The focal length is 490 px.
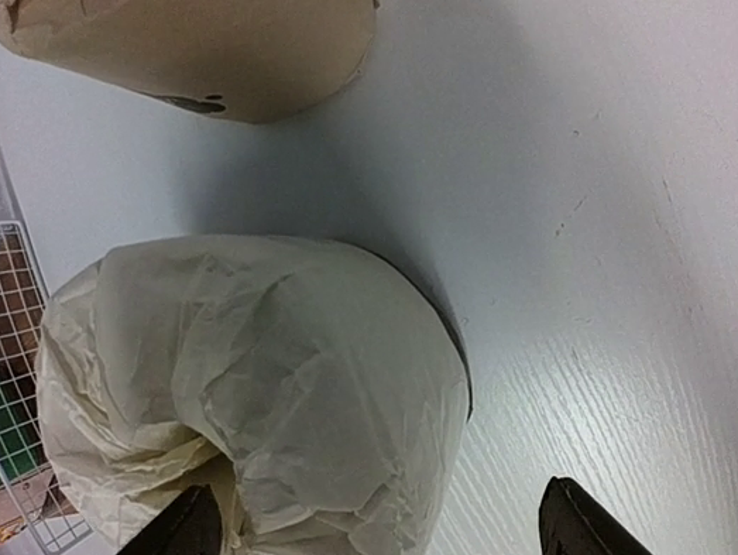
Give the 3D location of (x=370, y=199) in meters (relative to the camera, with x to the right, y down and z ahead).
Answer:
(0.001, -0.032, 0.195)

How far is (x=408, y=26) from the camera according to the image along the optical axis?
0.590 feet

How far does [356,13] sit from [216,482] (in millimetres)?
157

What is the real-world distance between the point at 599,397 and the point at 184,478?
0.515 feet

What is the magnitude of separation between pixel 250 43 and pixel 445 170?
9.1 centimetres

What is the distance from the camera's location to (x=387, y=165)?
19.1cm

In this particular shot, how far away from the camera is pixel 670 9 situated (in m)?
0.147

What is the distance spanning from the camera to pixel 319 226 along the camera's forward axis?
20.3cm

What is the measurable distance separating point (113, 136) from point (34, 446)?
0.623ft

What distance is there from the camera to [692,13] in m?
0.144

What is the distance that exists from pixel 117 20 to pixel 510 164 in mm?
143

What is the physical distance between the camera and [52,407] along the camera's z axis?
10.6 cm

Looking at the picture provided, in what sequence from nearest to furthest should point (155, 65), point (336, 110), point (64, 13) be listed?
1. point (64, 13)
2. point (155, 65)
3. point (336, 110)

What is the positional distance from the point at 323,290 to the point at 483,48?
0.434 ft

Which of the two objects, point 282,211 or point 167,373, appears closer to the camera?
point 167,373

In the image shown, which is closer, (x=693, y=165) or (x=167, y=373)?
(x=167, y=373)

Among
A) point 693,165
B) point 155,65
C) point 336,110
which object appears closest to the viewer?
point 155,65

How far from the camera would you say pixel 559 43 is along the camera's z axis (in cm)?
16.4

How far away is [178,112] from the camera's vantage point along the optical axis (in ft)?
0.713

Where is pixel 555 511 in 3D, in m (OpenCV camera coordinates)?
(0.037, 0.048, 0.085)

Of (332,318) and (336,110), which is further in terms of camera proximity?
(336,110)

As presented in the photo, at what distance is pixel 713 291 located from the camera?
0.522 ft

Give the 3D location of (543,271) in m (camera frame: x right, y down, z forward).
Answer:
(0.068, -0.002, 0.179)
